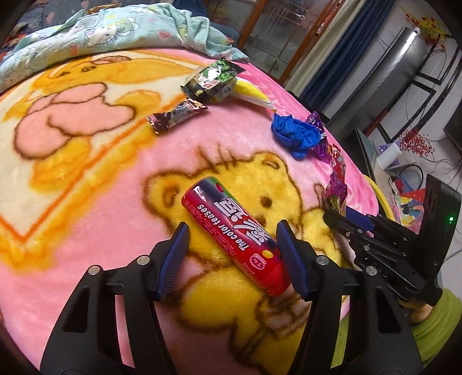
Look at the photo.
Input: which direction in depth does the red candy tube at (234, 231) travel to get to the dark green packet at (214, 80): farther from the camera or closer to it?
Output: Farther.
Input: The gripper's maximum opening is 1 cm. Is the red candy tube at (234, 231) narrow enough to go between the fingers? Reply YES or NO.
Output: NO.
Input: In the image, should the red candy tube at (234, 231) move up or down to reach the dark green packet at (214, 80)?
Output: Up.
